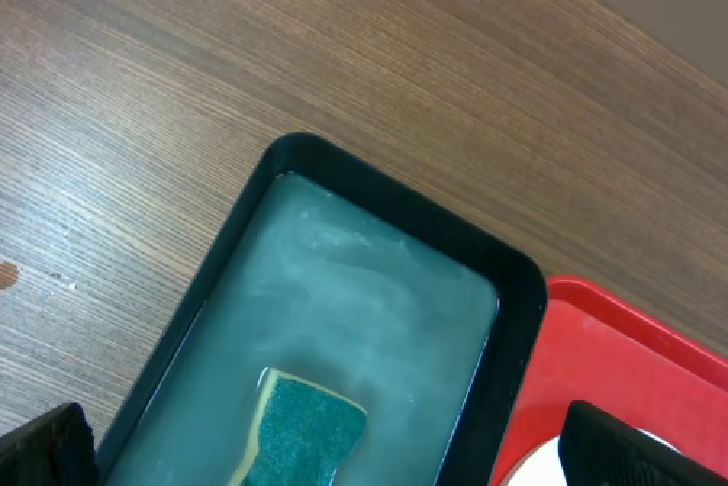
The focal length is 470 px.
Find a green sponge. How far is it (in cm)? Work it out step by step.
Location: (308, 421)
Opposite edges: (247, 446), (331, 479)
Size in pixels = sqrt((331 - 247)^2 + (479 - 446)^2) = 90 px
Actual size ≈ 4.7 cm
Distance = focal length * actual size / size in pixels = 470 * 4.7 / 90 = 24.5 cm
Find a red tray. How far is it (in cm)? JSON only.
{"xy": [611, 360], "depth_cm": 32.5}
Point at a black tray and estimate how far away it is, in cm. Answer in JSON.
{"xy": [302, 154], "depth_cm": 27.5}
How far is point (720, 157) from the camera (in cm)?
39.9
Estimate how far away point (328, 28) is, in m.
0.333
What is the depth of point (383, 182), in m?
0.273
